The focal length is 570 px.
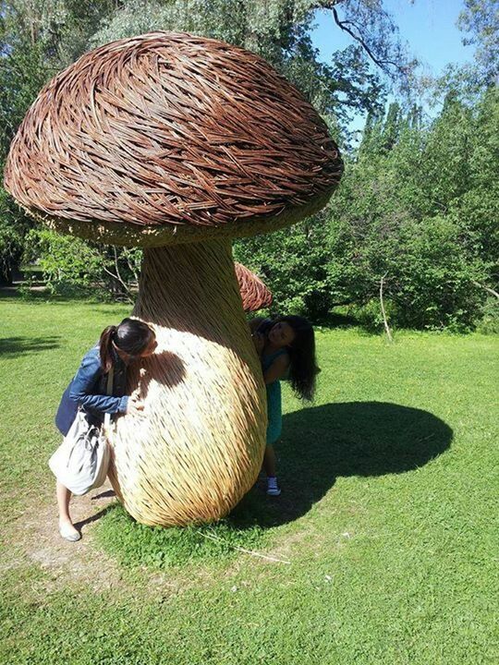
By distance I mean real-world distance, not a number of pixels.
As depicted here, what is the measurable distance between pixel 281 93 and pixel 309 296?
1053 cm

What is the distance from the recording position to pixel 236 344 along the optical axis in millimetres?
3502

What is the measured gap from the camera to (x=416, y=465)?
16.7 feet

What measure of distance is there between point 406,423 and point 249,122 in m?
4.47

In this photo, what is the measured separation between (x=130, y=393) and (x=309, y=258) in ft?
31.2

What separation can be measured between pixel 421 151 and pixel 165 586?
14.8 meters

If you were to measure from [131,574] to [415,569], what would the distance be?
1687 millimetres

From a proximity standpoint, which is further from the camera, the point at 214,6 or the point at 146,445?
the point at 214,6

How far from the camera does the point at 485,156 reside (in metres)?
14.3

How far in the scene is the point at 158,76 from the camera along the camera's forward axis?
9.03 ft

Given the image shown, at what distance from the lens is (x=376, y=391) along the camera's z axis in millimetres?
7664

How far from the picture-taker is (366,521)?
13.3 ft

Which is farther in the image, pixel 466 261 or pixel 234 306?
pixel 466 261

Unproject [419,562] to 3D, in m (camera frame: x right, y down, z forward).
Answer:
(1.05, 1.42, 3.54)

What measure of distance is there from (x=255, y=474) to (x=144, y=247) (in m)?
1.63

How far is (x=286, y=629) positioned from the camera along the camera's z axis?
9.54ft

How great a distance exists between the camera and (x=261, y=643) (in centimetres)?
282

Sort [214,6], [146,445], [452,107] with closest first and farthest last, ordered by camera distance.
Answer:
1. [146,445]
2. [214,6]
3. [452,107]

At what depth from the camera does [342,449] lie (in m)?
5.46

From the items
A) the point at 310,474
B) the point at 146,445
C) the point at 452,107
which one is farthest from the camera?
the point at 452,107

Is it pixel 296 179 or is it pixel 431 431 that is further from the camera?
pixel 431 431

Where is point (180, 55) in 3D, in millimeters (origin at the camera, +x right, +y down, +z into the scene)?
(-342, -1374, 2852)

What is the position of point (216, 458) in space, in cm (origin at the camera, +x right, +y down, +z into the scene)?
(-19, 74, 337)
